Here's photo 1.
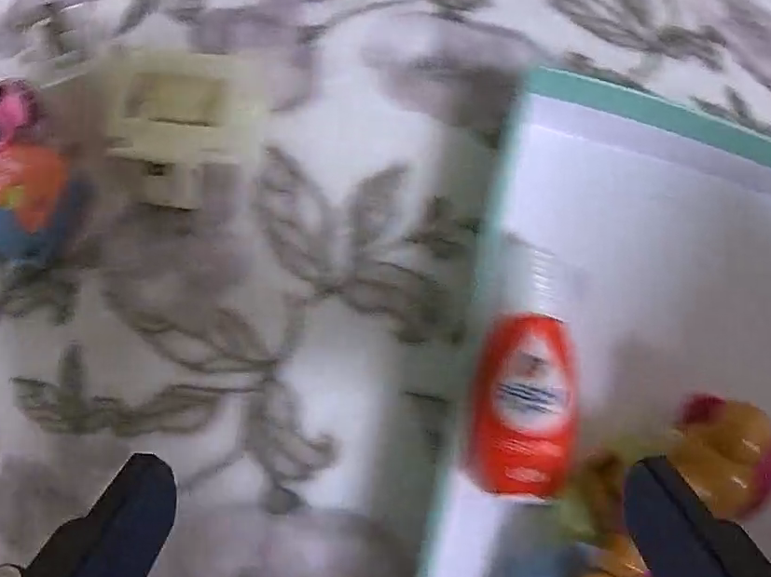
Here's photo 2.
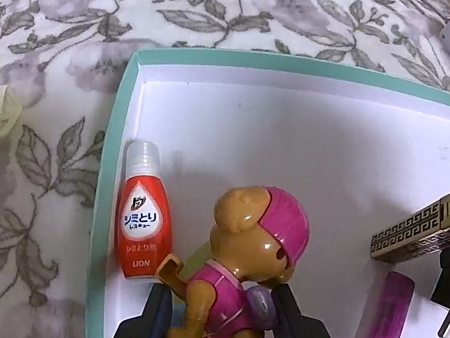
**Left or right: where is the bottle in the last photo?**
Left.

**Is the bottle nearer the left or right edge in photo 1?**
Right.

